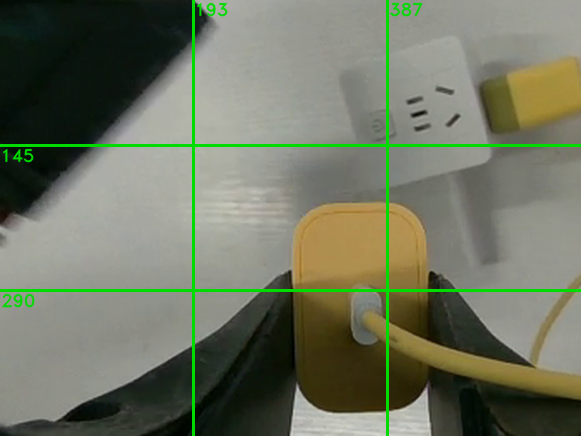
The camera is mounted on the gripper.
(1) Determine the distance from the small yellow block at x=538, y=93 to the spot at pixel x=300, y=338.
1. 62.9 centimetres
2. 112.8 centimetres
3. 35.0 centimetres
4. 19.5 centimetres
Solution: 4
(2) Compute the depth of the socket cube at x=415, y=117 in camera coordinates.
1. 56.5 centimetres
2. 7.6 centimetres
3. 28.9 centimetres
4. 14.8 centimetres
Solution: 3
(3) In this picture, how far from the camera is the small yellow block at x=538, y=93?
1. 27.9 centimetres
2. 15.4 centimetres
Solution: 1
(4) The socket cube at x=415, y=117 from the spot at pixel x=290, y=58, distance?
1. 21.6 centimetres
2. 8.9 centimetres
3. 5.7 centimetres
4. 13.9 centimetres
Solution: 4
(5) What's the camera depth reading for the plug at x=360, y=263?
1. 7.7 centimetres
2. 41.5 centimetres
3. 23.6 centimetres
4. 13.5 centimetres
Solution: 4
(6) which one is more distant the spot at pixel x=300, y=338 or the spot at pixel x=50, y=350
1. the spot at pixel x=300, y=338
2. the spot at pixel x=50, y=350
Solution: 2
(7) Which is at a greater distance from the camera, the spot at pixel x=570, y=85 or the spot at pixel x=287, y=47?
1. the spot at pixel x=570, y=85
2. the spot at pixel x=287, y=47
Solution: 2
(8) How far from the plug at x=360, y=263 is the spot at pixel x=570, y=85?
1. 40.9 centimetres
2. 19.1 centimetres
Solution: 2
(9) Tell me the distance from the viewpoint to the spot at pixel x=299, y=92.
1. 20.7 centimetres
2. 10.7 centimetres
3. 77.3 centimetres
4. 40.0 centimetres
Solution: 4
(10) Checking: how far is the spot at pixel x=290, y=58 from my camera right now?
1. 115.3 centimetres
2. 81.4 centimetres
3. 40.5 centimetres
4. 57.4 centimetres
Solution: 3
